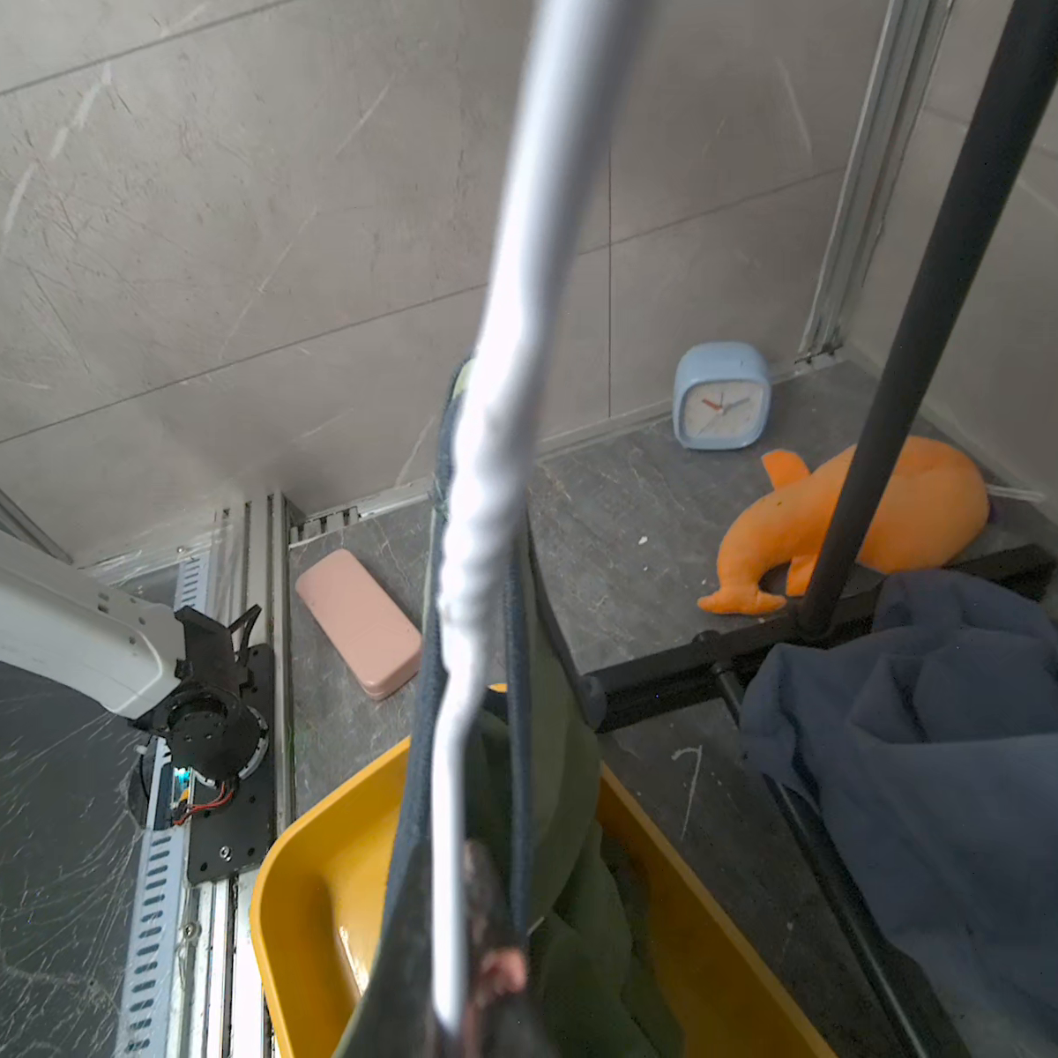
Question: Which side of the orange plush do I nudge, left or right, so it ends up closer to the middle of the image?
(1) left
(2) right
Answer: (2) right

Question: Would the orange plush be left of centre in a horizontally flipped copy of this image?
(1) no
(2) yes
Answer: (2) yes

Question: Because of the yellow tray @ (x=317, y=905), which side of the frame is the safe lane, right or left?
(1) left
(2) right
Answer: (2) right

